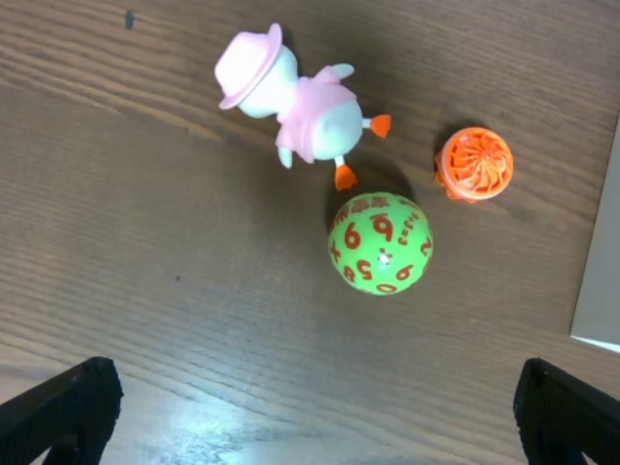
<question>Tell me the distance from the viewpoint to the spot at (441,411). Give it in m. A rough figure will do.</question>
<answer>I'd estimate 0.30 metres.</answer>
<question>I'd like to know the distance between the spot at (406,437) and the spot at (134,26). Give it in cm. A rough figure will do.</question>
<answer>Looks like 36 centimetres.</answer>
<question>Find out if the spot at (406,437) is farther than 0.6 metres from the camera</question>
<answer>no</answer>
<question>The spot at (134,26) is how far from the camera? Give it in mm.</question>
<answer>317 millimetres, roughly.</answer>
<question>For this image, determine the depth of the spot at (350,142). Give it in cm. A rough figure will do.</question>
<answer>Roughly 29 centimetres from the viewpoint.</answer>
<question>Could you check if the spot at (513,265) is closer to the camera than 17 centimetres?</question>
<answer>no</answer>
